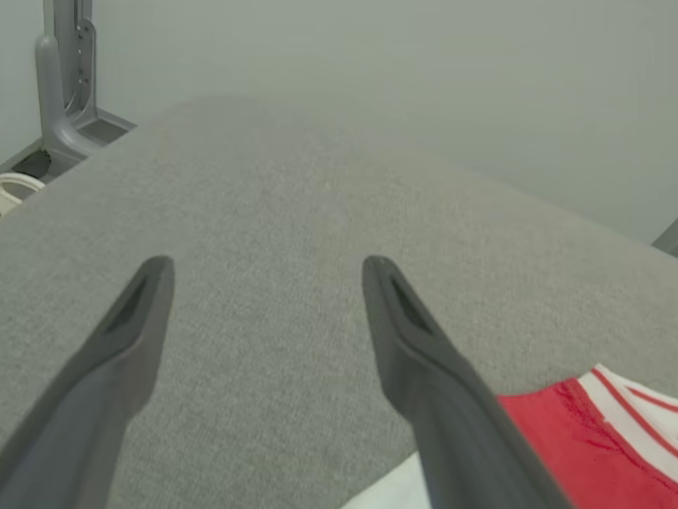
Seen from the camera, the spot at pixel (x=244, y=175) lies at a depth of 0.33 m.
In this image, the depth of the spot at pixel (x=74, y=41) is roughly 0.72 m.
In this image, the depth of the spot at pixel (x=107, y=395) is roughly 0.07 m.
